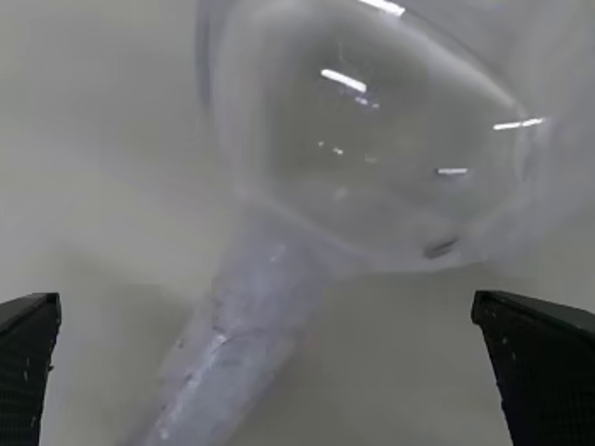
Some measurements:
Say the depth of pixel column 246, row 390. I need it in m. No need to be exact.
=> 0.11 m
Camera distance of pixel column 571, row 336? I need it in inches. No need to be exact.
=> 3 in
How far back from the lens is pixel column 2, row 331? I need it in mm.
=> 76 mm
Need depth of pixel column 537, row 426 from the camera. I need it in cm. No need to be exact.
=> 9 cm
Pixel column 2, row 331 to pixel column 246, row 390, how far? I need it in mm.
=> 44 mm
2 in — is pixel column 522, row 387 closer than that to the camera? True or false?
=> false
